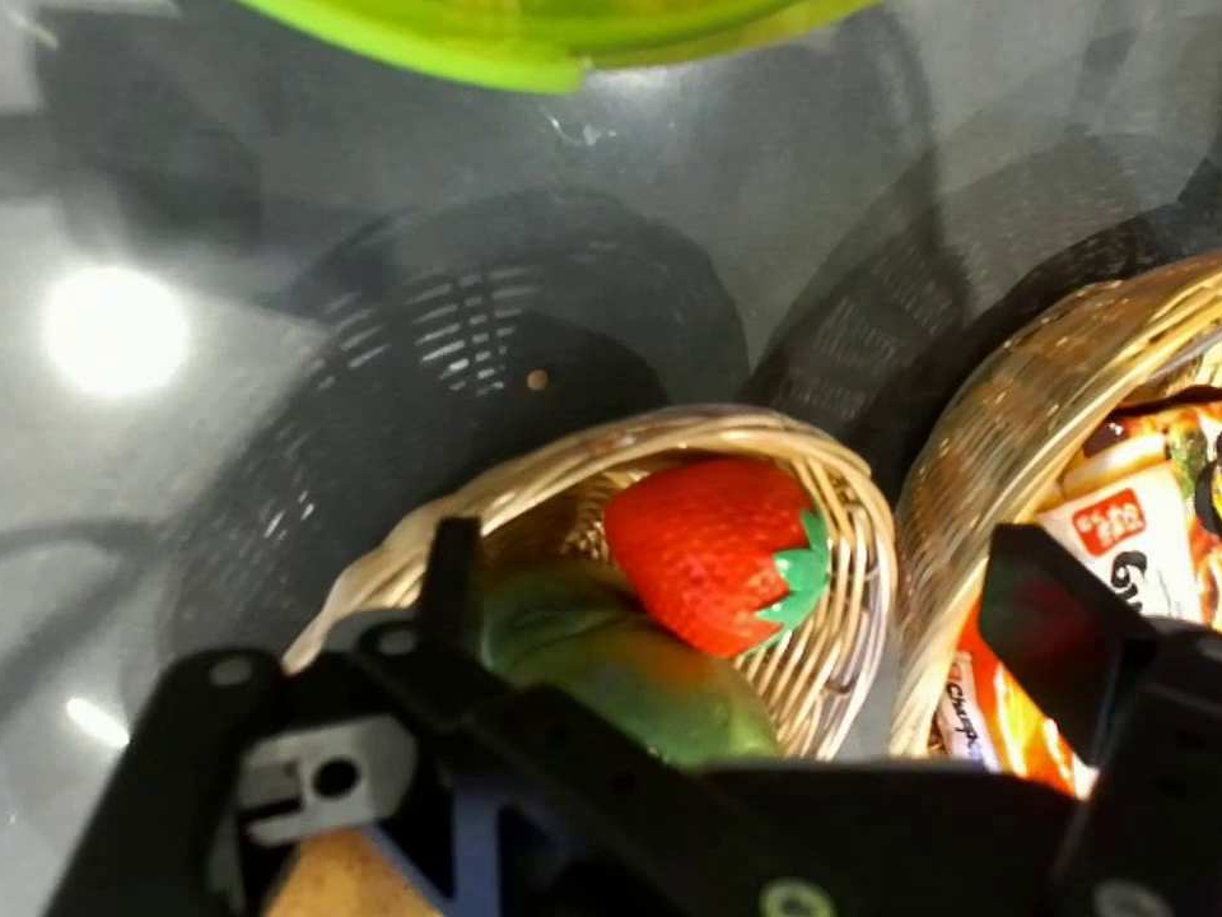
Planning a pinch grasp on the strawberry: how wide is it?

4 cm

